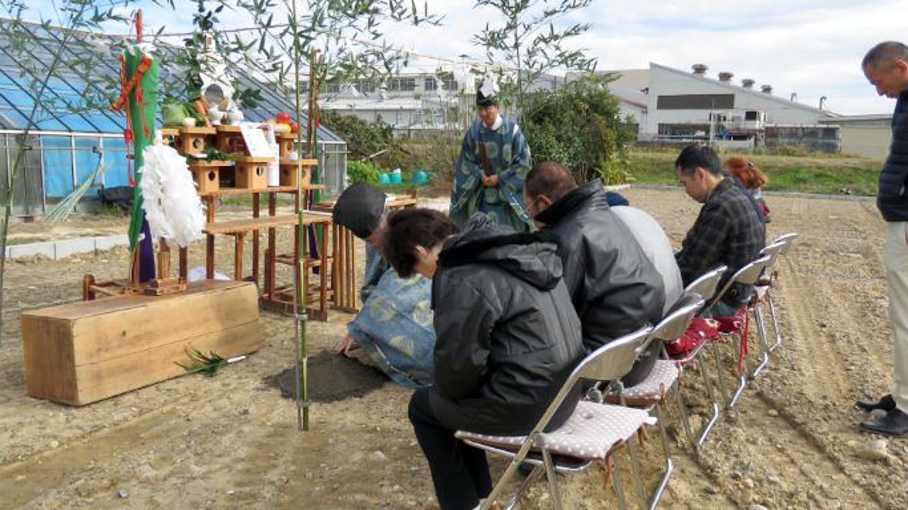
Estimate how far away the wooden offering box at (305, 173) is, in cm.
530.9
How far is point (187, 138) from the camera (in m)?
4.480
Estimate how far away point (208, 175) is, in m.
4.645
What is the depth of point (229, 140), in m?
4.875
